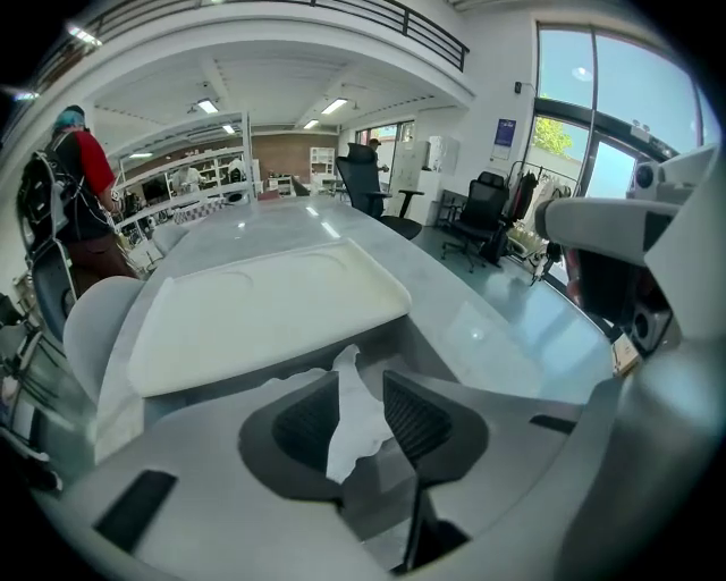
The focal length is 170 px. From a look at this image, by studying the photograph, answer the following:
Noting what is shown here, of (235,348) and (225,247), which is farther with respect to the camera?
(225,247)

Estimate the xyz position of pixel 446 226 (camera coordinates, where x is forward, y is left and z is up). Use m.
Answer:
(3.135, -1.673, 1.308)

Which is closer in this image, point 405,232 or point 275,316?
point 275,316

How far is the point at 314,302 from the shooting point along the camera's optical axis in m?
0.150

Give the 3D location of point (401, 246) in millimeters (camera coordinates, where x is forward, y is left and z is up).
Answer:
(433, -98, 116)

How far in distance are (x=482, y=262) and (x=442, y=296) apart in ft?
8.095

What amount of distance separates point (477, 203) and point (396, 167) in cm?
233.5

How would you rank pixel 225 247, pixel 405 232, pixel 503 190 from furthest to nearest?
1. pixel 503 190
2. pixel 405 232
3. pixel 225 247

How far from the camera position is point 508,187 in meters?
1.897

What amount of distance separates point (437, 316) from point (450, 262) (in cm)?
211.9

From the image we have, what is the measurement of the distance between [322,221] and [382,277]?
0.452 m

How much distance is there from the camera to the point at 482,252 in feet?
7.327

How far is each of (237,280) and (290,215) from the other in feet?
1.771

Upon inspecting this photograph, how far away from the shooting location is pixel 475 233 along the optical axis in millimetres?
1674

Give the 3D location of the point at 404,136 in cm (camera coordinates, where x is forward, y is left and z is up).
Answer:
(320.0, -97.8, 367.8)

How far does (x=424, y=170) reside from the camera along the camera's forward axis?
2731 millimetres

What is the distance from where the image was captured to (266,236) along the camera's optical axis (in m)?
0.429

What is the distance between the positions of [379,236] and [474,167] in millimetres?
3342

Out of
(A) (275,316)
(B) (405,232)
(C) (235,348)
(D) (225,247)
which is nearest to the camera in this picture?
(C) (235,348)

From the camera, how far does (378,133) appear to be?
365.3 centimetres

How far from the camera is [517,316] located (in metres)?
1.407

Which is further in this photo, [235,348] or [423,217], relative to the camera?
[423,217]

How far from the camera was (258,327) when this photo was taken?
122 mm
